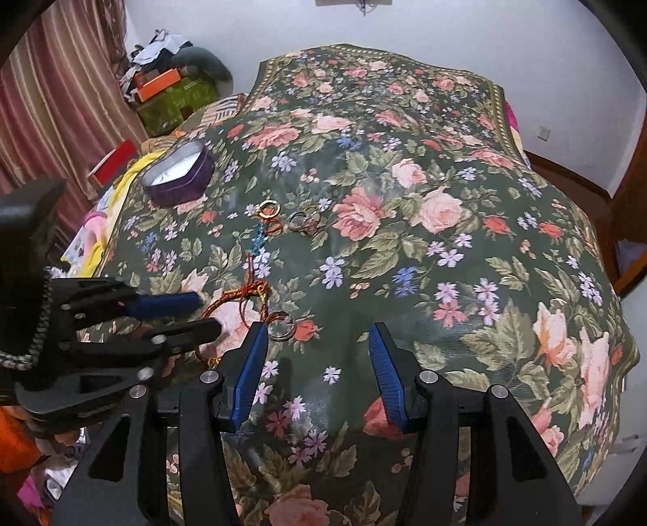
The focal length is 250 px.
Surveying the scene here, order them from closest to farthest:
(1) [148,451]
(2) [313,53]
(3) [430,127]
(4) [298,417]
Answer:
(1) [148,451] < (4) [298,417] < (3) [430,127] < (2) [313,53]

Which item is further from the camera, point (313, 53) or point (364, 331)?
point (313, 53)

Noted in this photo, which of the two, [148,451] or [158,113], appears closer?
[148,451]

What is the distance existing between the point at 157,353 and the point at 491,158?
1.050ft

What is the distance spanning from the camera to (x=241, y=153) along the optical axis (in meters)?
0.270

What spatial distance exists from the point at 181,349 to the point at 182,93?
168.9 centimetres

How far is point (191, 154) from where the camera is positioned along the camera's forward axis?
280 millimetres

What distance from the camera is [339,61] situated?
554 millimetres

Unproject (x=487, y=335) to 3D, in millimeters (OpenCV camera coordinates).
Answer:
(83, 33, 97)

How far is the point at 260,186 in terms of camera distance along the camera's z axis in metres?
0.244

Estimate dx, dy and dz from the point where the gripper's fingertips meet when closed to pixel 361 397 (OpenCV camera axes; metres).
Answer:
(0.021, 0.027, -0.020)

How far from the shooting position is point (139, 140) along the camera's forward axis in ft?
4.256

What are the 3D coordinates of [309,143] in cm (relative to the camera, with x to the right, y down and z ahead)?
(-0.7, -13.2, 24.4)

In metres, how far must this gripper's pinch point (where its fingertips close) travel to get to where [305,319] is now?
0.039

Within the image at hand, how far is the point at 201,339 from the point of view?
14.2 cm

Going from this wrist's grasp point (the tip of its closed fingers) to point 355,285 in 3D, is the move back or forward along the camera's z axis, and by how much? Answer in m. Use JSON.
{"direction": "forward", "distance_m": 0.040}

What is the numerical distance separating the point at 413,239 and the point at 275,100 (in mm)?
539

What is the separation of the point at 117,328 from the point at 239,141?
25.9 cm

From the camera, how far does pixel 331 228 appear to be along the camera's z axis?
210 millimetres

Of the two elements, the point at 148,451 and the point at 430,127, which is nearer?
the point at 148,451

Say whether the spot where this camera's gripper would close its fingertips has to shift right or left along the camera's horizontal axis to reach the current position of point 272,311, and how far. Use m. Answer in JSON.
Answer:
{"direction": "left", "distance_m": 0.032}

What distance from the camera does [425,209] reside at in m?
0.176

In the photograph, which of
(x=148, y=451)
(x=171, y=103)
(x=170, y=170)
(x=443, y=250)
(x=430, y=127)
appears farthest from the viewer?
(x=171, y=103)

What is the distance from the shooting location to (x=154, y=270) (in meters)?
0.209

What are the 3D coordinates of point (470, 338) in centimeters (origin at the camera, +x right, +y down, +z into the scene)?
(7.4, 3.4, 10.0)

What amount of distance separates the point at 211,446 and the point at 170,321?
157 mm

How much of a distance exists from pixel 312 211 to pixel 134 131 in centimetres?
186.3
